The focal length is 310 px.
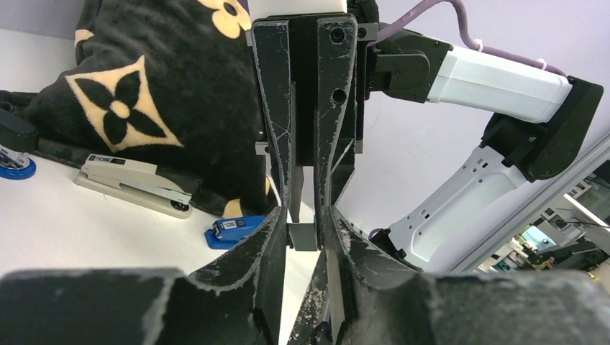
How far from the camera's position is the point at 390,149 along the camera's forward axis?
770 mm

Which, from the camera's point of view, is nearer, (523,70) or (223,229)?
(523,70)

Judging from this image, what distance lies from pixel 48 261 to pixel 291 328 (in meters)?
0.29

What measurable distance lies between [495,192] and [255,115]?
0.38 metres

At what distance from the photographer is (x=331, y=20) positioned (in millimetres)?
169

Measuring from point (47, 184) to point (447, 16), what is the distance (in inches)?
29.80

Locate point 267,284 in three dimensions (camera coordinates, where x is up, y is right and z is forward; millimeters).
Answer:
(-22, -9, 63)

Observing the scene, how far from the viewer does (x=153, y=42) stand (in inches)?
17.49

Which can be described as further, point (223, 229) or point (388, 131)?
point (388, 131)

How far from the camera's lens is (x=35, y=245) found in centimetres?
30.5

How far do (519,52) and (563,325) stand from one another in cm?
80.8

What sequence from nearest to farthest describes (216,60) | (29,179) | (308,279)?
1. (29,179)
2. (216,60)
3. (308,279)

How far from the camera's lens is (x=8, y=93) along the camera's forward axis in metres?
0.41

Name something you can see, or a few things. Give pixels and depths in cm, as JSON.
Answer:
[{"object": "grey stapler", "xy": [133, 185], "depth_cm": 41.9}, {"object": "blue stapler", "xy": [231, 228], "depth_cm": 45.2}]

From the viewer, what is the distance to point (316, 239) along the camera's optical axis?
16.0 centimetres

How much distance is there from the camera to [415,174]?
0.78m

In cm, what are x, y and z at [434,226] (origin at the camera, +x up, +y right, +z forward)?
(-7.5, 18.0, 44.5)

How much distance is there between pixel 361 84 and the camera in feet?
0.69
